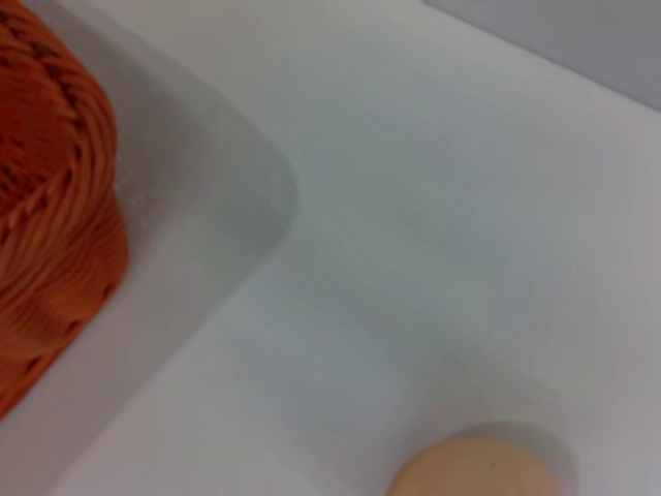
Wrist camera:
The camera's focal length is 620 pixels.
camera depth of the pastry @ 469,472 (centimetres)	21
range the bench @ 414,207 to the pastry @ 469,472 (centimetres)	10
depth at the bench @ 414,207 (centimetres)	26
